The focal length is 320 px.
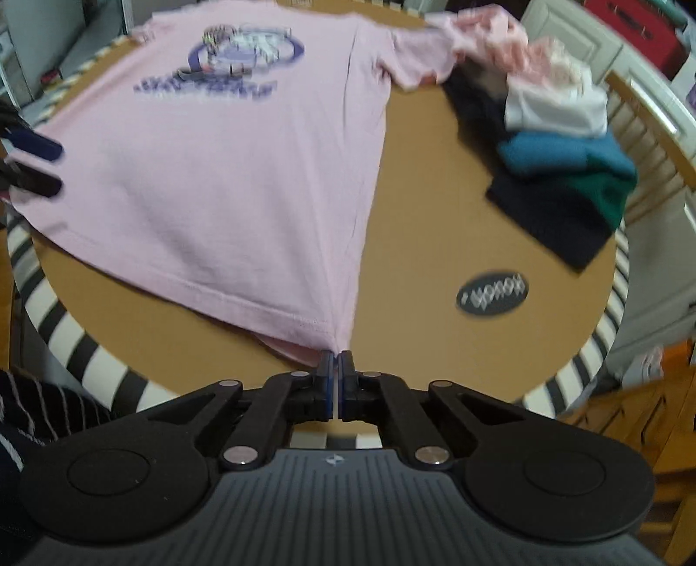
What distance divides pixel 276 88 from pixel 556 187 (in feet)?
1.040

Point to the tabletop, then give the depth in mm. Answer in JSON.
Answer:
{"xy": [435, 209], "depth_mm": 267}

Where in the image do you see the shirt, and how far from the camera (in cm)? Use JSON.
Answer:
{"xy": [239, 174], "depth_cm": 24.0}

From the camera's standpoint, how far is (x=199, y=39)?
35.0 centimetres

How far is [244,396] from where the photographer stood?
85mm

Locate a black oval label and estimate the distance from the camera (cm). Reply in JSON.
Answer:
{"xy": [492, 294], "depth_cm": 24.1}

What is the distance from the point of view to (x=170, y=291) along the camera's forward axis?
0.655ft

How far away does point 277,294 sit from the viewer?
0.642 feet

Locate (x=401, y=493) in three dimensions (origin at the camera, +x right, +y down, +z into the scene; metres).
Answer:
(0.011, 0.035, 0.046)

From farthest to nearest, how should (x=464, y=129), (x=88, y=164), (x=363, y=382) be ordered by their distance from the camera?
(x=464, y=129) → (x=88, y=164) → (x=363, y=382)

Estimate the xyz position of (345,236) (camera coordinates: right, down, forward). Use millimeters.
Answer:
(4, -35, 233)

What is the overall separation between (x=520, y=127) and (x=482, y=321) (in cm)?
20.9

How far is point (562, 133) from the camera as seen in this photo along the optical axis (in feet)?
0.839

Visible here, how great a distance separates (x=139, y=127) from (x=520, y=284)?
1.292 feet

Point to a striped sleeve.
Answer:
[26,414]

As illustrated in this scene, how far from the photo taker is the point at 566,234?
0.269 meters

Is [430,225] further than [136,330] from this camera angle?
Yes

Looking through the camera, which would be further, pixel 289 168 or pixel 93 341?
pixel 289 168

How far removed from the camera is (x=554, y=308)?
0.247 metres

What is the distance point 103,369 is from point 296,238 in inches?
6.40

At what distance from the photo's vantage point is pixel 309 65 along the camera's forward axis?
337 mm
